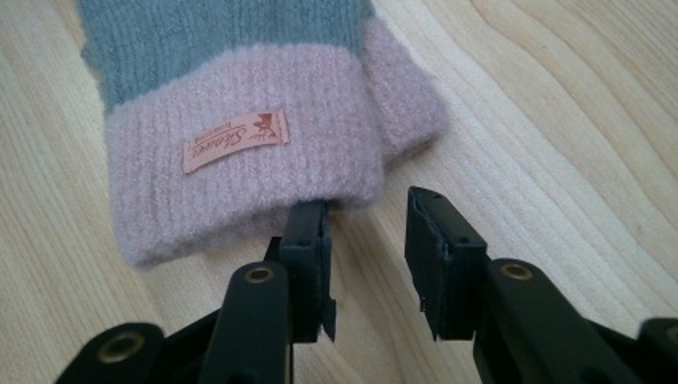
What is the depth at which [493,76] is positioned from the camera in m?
0.135

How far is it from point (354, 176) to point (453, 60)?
7.0 cm

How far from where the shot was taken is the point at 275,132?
0.103 meters

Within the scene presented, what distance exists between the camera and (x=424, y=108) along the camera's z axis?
13.0 centimetres

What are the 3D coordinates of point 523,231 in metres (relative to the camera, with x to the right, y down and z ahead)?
(0.066, 0.014, 0.124)

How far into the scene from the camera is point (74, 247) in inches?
5.04

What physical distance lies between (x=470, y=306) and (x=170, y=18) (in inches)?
5.45

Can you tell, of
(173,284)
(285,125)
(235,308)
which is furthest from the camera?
(173,284)

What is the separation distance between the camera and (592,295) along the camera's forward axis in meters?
0.120

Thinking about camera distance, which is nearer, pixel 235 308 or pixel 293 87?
pixel 235 308

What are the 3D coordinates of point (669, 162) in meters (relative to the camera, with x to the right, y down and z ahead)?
(0.121, -0.011, 0.127)

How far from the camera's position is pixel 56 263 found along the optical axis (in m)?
0.127

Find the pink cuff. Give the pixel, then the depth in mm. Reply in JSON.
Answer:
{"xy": [239, 168], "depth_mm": 101}

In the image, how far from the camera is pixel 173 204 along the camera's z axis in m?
0.104

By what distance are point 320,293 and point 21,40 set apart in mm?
168

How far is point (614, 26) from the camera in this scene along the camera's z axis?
0.448 ft

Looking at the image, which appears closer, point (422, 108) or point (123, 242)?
point (123, 242)

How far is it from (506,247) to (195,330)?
10.5 cm
